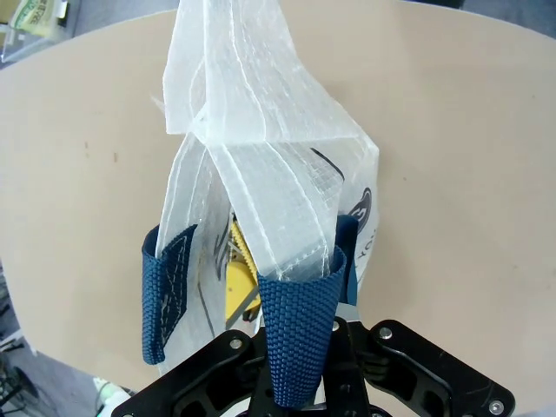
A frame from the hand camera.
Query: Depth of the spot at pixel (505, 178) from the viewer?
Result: Approximately 31 cm.
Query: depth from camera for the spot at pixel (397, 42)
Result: Approximately 30 cm.
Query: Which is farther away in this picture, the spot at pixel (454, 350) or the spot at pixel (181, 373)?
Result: The spot at pixel (454, 350).
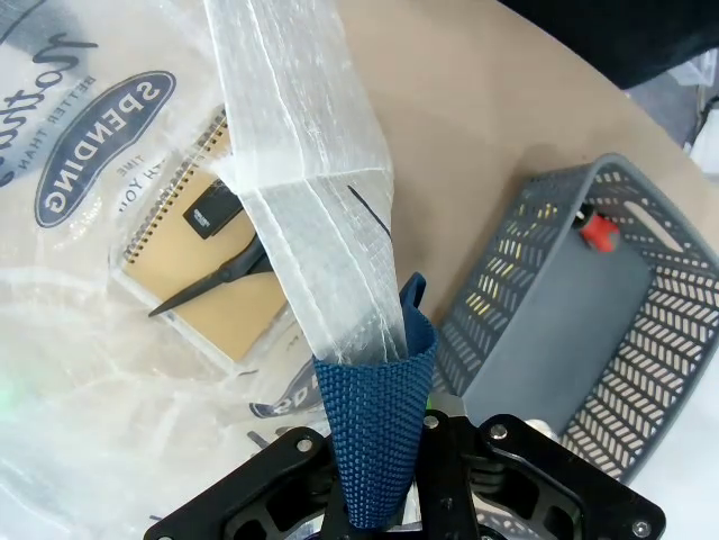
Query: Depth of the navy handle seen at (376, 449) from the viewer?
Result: Approximately 8 cm.
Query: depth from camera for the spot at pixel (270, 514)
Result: Approximately 9 cm.
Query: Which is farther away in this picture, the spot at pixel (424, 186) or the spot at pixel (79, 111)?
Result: The spot at pixel (424, 186).
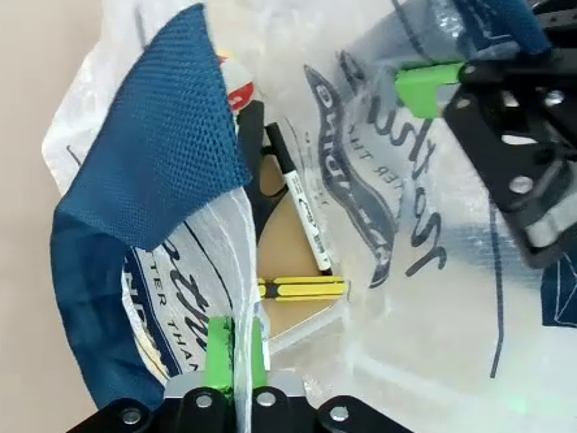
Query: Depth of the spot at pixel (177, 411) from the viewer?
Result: Approximately 10 cm.
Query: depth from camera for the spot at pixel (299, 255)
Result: Approximately 39 cm.
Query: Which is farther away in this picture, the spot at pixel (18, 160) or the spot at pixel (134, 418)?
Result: The spot at pixel (18, 160).
